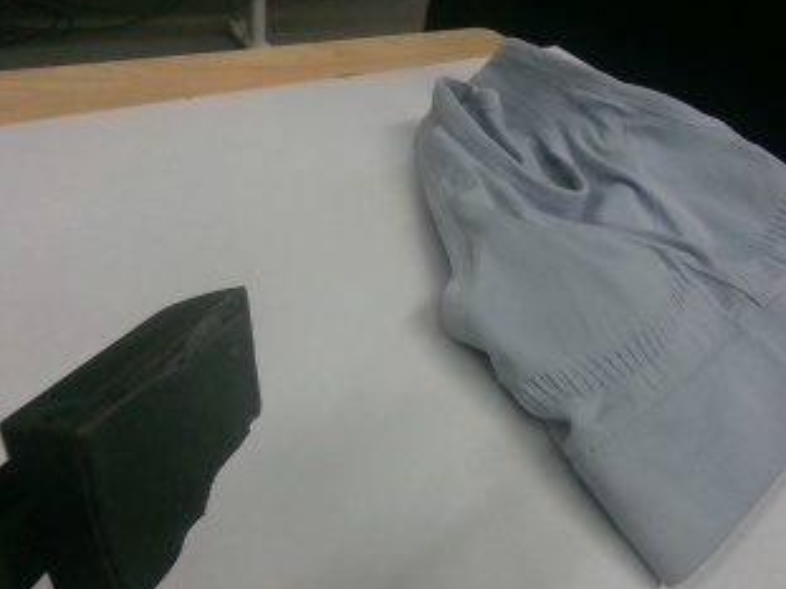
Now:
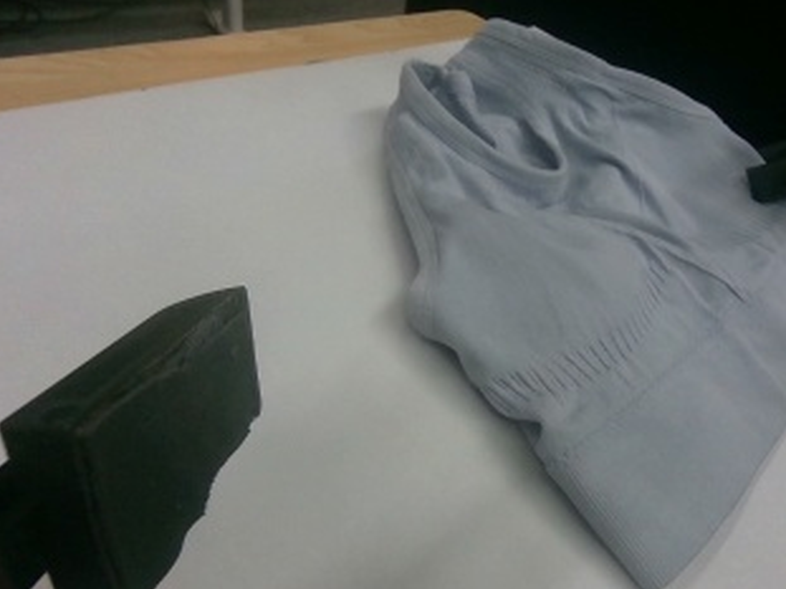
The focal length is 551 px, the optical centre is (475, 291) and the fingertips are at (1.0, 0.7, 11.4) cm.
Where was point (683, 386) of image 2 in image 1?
[707, 389]
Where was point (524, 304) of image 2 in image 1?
[551, 311]
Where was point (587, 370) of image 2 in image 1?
[613, 372]
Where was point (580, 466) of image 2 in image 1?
[606, 463]
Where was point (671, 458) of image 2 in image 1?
[692, 459]
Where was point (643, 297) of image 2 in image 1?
[667, 303]
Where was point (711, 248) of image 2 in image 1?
[728, 260]
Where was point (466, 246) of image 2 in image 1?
[497, 253]
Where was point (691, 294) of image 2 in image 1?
[711, 303]
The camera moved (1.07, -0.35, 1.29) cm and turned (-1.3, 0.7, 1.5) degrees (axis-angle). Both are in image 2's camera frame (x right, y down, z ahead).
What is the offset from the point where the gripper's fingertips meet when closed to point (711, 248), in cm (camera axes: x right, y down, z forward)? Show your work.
Match in image 1: (728, 260)
Lens distortion: small
With the camera's turn undone = (728, 260) rotated by (1.3, -0.7, -1.5) degrees = (719, 241)
Parallax in x = 719 - 711 = 8 px, too small to triangulate
Depth ~ 33.3 cm
Right of the camera = (x - centre x) * depth / focal length = (711 - 475) * 33.3 / 551 = 14.3 cm
Down from the camera = (y - centre y) * depth / focal length = (248 - 291) * 33.3 / 551 = -2.6 cm
Offset = (right, down, depth) - fingertips = (14.3, -2.6, 33.3) - (1.0, 0.7, 11.4) = (13.3, -3.3, 21.9) cm
Between the fingers? no
